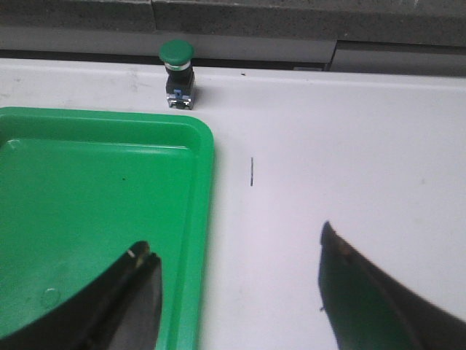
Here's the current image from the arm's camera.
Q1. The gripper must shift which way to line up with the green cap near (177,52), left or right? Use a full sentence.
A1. To bring the tool in line with the green cap near (177,52), nudge it left.

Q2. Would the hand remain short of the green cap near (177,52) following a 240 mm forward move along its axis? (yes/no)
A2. yes

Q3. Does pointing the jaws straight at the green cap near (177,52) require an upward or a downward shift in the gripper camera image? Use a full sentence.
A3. In this camera frame, the fingers aim at the green cap near (177,52) once they move up.

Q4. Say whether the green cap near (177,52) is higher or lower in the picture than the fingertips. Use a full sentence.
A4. The green cap near (177,52) is higher in the picture.

